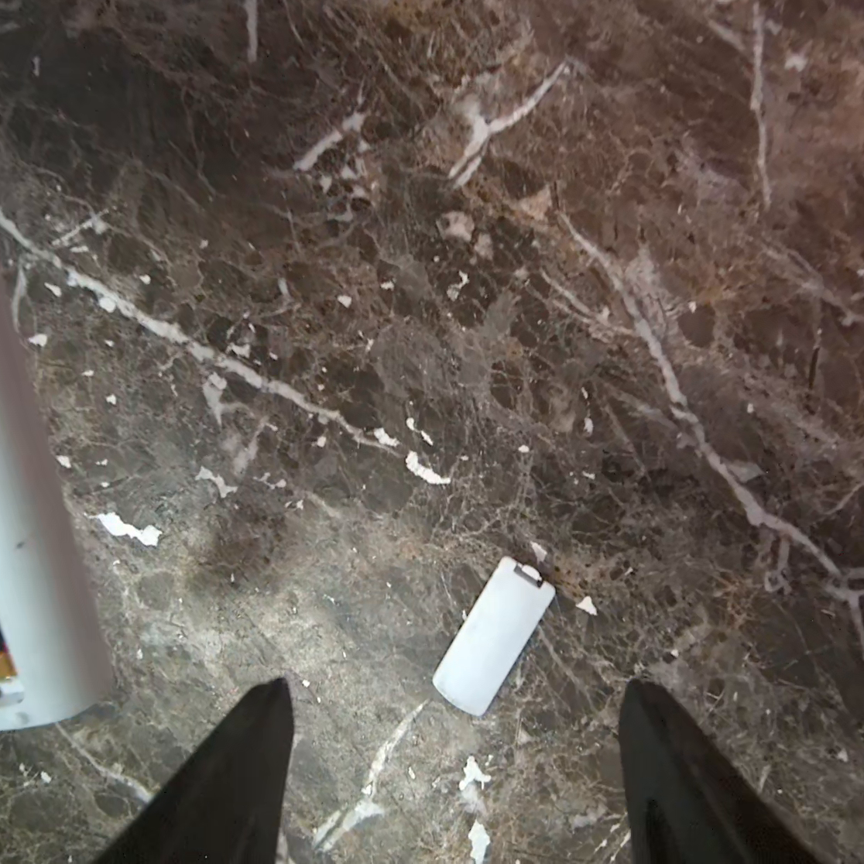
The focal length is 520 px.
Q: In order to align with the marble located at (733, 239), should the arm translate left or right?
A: right
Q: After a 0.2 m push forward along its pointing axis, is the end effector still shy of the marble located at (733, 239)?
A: Nope.
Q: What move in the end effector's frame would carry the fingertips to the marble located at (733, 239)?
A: 0.124 m to the right, 0.050 m up, 0.169 m forward.
